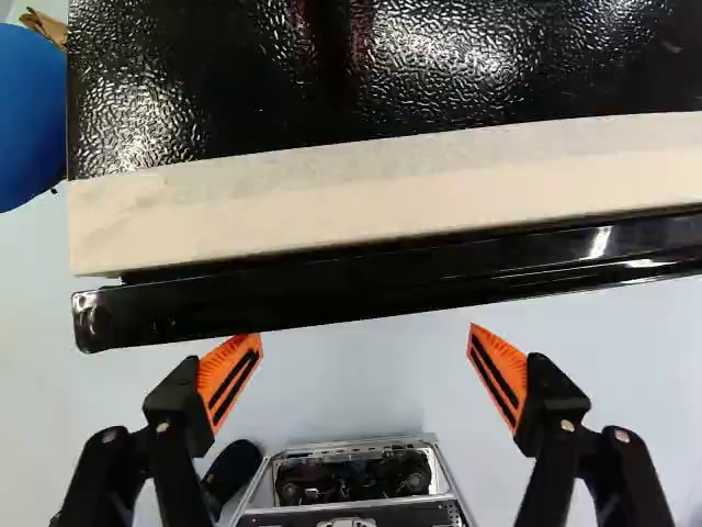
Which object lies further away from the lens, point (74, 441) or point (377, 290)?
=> point (74, 441)
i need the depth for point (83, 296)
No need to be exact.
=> 13 centimetres
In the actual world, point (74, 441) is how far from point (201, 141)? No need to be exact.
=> 139 centimetres
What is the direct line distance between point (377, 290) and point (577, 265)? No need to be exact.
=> 10 centimetres
